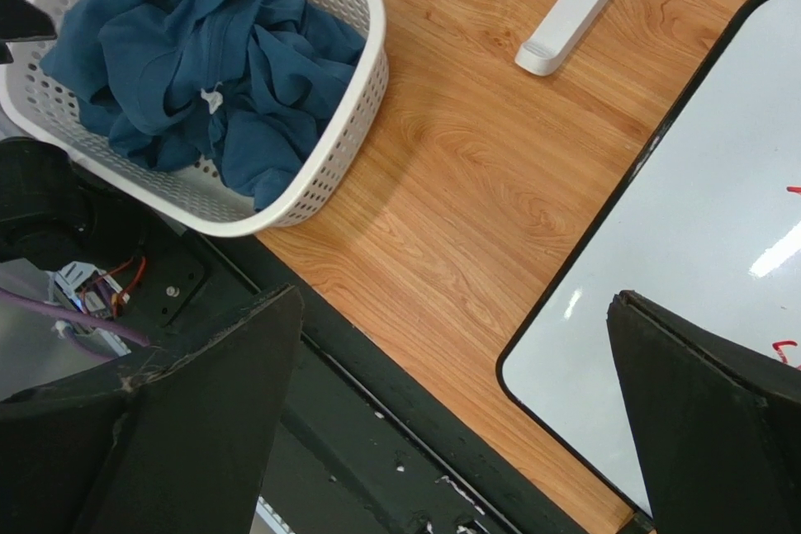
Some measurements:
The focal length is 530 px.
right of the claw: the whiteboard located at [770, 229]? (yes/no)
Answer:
yes
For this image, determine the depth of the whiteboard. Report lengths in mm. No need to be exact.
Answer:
254 mm
